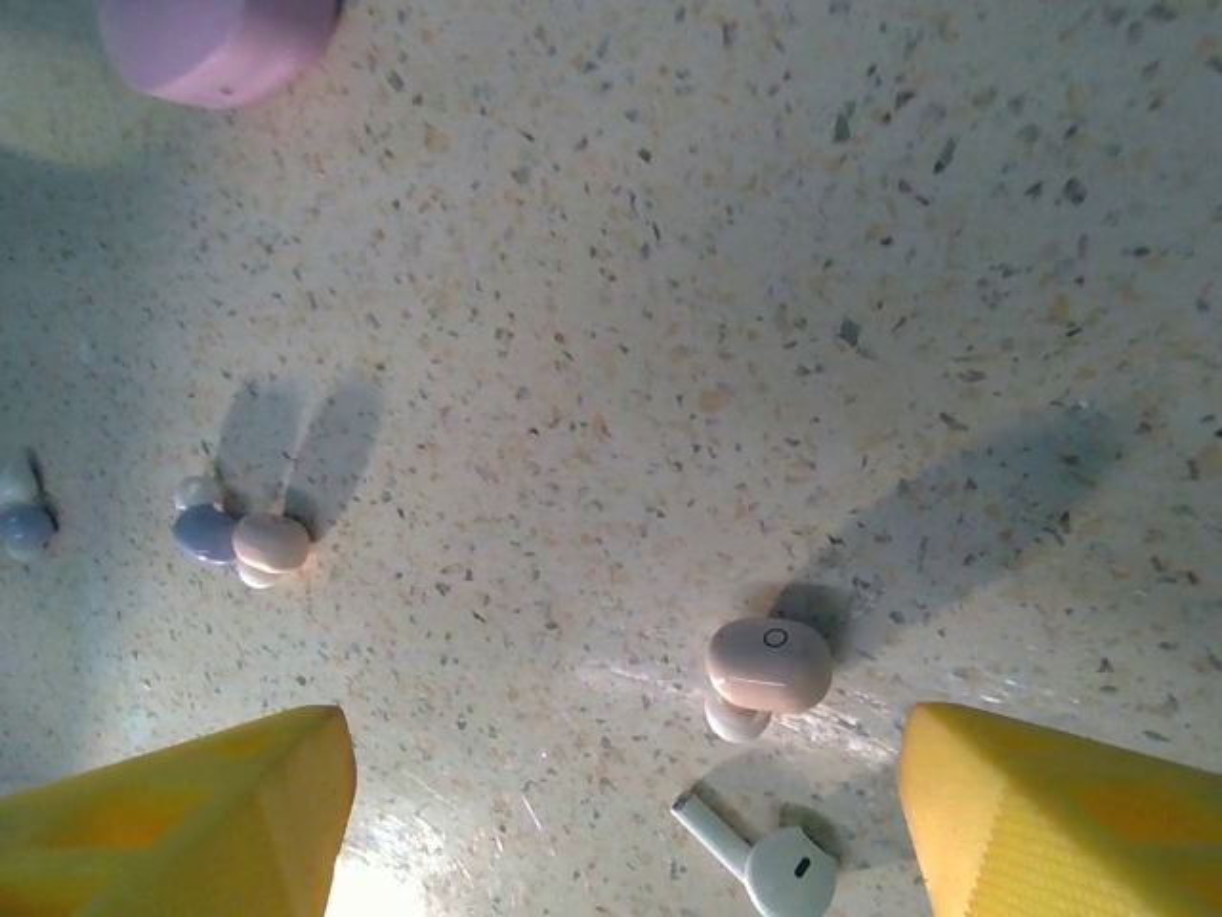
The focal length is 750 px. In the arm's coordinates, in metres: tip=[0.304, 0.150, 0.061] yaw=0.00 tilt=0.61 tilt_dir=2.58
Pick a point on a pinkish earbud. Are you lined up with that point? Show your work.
Pinkish earbud: at (768, 665)
Where the gripper would land if it went straight down: (749, 633)
Offset right in the image ≈ 0.004 m
Offset up in the image ≈ -0.005 m
Image right, in the arm's axes = (cos(yaw), sin(yaw)) = (cos(0.00), sin(0.00)) = (1.000, 0.000)
Image up, in the arm's axes = (-sin(yaw), cos(yaw)) = (0.000, 1.000)
Move = offset right × image right + offset up × image up = 0.004 × (1.000, 0.000) + (-0.005) × (0.000, 1.000) = (0.004, -0.005) m
Target = tip + move = (0.304, 0.150) + (0.004, -0.005) = (0.308, 0.145) m
Length of the move = √(0.004² + (-0.005)²) = 0.006 m
Lined up (within 0.02 m)? 0.006 < 0.02, so yes
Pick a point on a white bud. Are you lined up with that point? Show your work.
White bud: at (768, 872)
Where the gripper would land if it went straight down: (749, 633)
Offset right in the image ≈ 0.004 m
Offset up in the image ≈ -0.045 m
Image right, in the arm's axes = (cos(yaw), sin(yaw)) = (cos(0.00), sin(0.00)) = (1.000, 0.000)
Image up, in the arm's axes = (-sin(yaw), cos(yaw)) = (0.000, 1.000)
Move = offset right × image right + offset up × image up = 0.004 × (1.000, 0.000) + (-0.045) × (0.000, 1.000) = (0.004, -0.045) m
Target = tip + move = (0.304, 0.150) + (0.004, -0.045) = (0.308, 0.105) m
Length of the move = √(0.004² + (-0.045)²) = 0.045 m
Lined up (within 0.02 m)? 0.045 ≥ 0.02, so no
